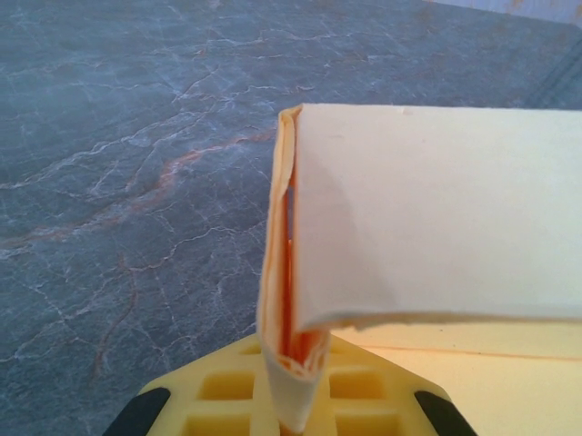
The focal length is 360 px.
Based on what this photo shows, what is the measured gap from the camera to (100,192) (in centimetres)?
15.5

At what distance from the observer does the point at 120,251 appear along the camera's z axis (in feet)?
0.462

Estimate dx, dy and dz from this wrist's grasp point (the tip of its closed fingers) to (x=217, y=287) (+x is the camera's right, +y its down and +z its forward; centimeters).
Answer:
(-2.8, -0.8, 4.8)

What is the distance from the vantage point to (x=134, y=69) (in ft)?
0.702

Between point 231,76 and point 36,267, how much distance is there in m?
0.163

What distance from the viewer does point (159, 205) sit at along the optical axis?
158 millimetres

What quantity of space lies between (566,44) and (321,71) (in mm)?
430

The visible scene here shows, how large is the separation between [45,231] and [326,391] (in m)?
0.128

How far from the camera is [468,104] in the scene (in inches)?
11.66

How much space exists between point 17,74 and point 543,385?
27.5cm

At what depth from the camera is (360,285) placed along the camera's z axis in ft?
0.169

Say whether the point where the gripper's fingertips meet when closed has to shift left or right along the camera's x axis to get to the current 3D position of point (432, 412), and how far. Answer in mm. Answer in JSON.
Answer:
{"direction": "right", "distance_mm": 22}

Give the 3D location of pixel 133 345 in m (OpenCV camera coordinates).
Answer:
(-0.052, 0.043, 0.121)

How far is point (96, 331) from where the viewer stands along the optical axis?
0.396 ft

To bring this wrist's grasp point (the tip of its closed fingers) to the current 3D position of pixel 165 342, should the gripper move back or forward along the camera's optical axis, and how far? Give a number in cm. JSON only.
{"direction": "forward", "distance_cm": 3.0}

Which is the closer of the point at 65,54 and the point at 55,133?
the point at 55,133

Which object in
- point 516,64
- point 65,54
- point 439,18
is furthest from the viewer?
point 439,18

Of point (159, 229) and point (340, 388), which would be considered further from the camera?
point (159, 229)

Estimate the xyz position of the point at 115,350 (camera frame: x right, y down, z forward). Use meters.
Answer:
(-0.057, 0.044, 0.119)

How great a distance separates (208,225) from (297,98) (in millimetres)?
123

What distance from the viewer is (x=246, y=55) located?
0.256m

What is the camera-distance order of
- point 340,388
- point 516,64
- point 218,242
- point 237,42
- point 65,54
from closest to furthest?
point 340,388, point 218,242, point 65,54, point 237,42, point 516,64

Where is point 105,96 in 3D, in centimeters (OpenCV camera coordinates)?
(-9.8, -6.6, 19.3)

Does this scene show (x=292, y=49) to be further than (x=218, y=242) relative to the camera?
Yes

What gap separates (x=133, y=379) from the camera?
0.376ft

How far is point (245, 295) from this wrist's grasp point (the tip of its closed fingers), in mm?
52

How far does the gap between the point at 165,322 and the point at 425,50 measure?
0.345m
